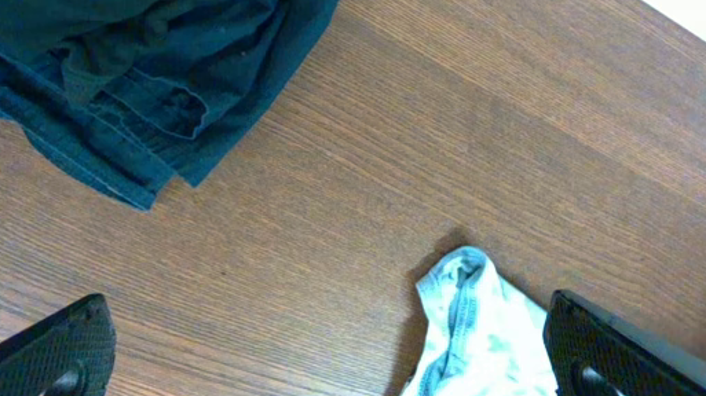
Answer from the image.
Is the navy garment near (143, 129) less than 40 cm from the gripper's fingertips?
Yes

